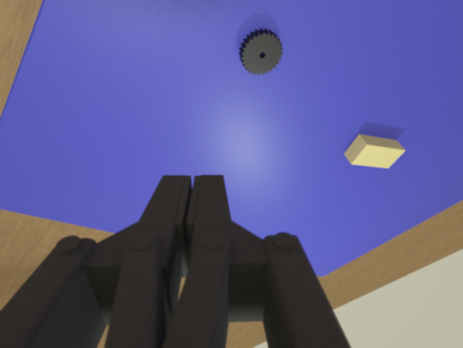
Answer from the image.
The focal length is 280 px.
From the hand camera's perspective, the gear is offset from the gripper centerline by 0.6 inches up.
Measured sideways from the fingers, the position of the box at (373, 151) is 9.4 inches to the right.
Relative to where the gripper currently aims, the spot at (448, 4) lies 10.3 inches to the right and 2.3 inches up.
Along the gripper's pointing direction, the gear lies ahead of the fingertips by 9.6 inches.
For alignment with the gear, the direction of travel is right.
